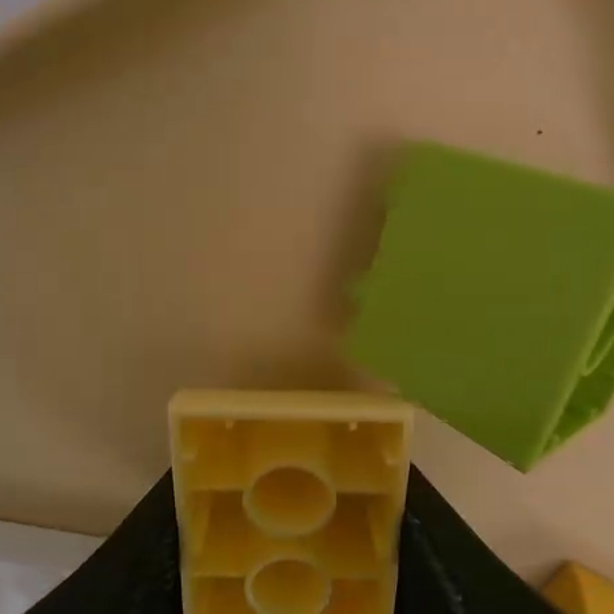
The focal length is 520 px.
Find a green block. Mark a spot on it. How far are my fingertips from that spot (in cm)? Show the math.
Where the fingertips would meet: pixel (286, 487), depth ~ 9.5 cm
Green block: pixel (501, 294), depth ~ 6.3 cm
Ahead = object depth - fingertip depth = 6.3 - 9.5 = -3.2 cm
Right of the fingertips ~ 2.6 cm
Down from the fingertips ~ -3.5 cm
Straight-line distance = sqrt(ahead**2 + right**2 + down**2) = sqrt((-3.2)**2 + 2.6**2 + (-3.5)**2) = 5.4 cm
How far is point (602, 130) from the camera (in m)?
0.08
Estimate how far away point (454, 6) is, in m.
0.07
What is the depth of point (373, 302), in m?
0.07
